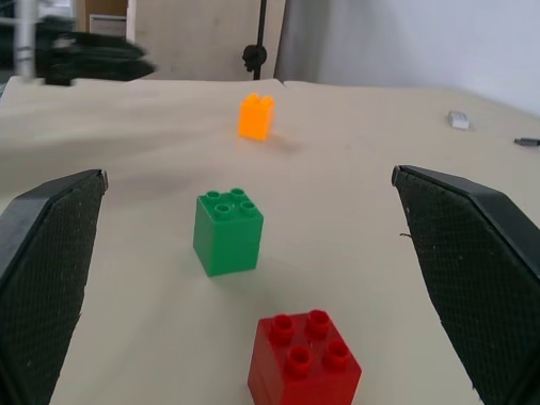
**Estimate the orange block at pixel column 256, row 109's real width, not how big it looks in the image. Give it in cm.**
3.5 centimetres

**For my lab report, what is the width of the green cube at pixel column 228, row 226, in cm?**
4.2 centimetres

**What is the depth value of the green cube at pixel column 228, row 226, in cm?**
23.9 centimetres

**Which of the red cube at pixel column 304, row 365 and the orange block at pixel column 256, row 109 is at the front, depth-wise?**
The red cube

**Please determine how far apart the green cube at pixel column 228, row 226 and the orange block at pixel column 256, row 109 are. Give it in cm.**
23.1 centimetres

